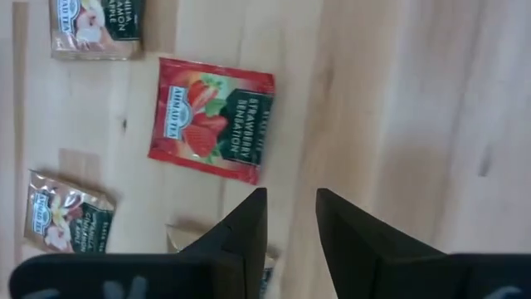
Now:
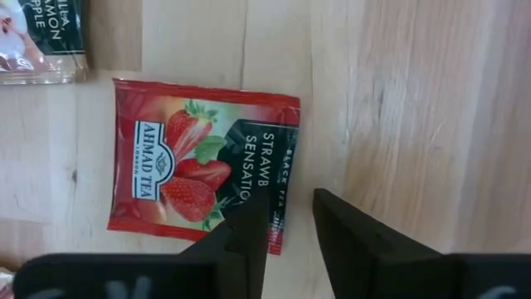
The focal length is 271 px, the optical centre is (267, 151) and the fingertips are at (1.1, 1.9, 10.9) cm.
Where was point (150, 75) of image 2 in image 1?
[181, 56]
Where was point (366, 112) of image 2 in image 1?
[319, 87]
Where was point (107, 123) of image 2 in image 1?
[150, 87]
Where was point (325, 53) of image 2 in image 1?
[294, 46]
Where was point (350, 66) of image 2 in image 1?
[311, 53]
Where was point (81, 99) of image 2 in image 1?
[133, 71]
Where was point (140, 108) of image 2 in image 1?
[174, 77]
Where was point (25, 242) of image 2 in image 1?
[89, 168]
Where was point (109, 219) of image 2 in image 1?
[148, 150]
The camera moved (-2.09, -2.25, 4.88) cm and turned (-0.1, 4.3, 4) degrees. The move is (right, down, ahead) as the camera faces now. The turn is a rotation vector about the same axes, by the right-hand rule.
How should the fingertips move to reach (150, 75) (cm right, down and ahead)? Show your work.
Match in image 1: (181, 56)
Lens distortion: small
With the camera's turn undone = (181, 56) rotated by (0.1, -4.3, -4) degrees = (151, 60)
Shift in y = 60 - 75 = -15 px
Pixels from centre = 60 - 151 = -91 px
Depth = (focal length × move down - pixels from centre × move ahead) / shift = (271 × (-2.25) - (-91) × 4.88) / (-15) = (-609.75 - (-444.08)) / (-15) = -165.67 / (-15) = 11.0 cm
Right of the camera = (x - centre x) × depth / focal length = (150 - 267) × 11.0 / 271 = -4.7 cm
Down from the camera = (y - centre y) × depth / focal length = (75 - 151) × 11.0 / 271 = -3.1 cm
From the fingertips = (right, down, depth) - fingertips = (-4.7, -3.1, 11.0) - (1.1, 1.9, 10.9) = (-5.8, -5.0, 0.1) cm
Would the fingertips close on that exact spot? no
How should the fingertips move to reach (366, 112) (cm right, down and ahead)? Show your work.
Match in image 1: (319, 87)
Lens distortion: small
With the camera's turn undone = (319, 87) rotated by (0.1, -4.3, -4) degrees = (294, 84)
Shift in x = 294 - 366 = -72 px
Pixels from centre = 294 - 267 = 27 px
Depth = (focal length × move right - pixels from centre × move ahead) / shift = (271 × (-2.09) - 27 × 4.88) / (-72) = (-566.39 - 131.76) / (-72) = -698.15 / (-72) = 9.7 cm
Right of the camera = (x - centre x) × depth / focal length = (366 - 267) × 9.7 / 271 = 3.5 cm
Down from the camera = (y - centre y) × depth / focal length = (112 - 151) × 9.7 / 271 = -1.4 cm
From the fingertips = (right, down, depth) - fingertips = (3.5, -1.4, 9.7) - (1.1, 1.9, 10.9) = (2.4, -3.3, -1.2) cm
Would the fingertips close on that exact spot? no
